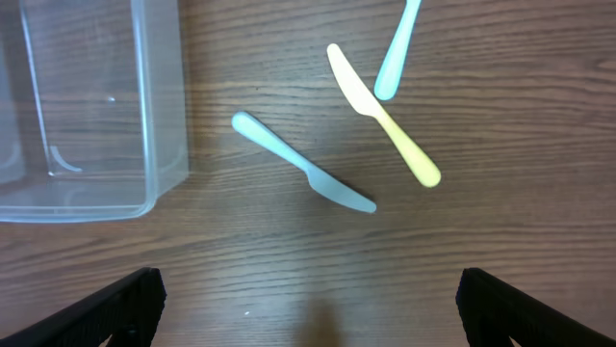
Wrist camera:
<question>What left-right and up-down translation of the end effector aligns it with the yellow utensil at (362, 100), leaving depth alone? Reply in plain English.</question>
<answer>Aligning the claw with the yellow utensil at (362, 100) in the gripper's own frame takes 2.2in to the right and 0.3in up.</answer>
<question>Forward gap along the approach axis between gripper tips and the yellow utensil at (362, 100)? Reply in plain English.</question>
<answer>Ignoring sideways offset, the yellow utensil at (362, 100) is ahead of the fingertips along the gripper's pointing direction by 9.5in.</answer>
<question>What is the forward (approach-axis) distance from the jaw tips to the pale grey plastic utensil at (248, 126)? Reply in plain English.</question>
<answer>The forward offset of the pale grey plastic utensil at (248, 126) from the gripper's fingertips along the approach axis is 9.4in.</answer>
<question>For the pale grey plastic utensil at (248, 126), what's the left/right correction for the gripper? Reply in plain English.</question>
<answer>Laterally, the pale grey plastic utensil at (248, 126) lies away from the gripper tips by 2.3in to the left.</answer>
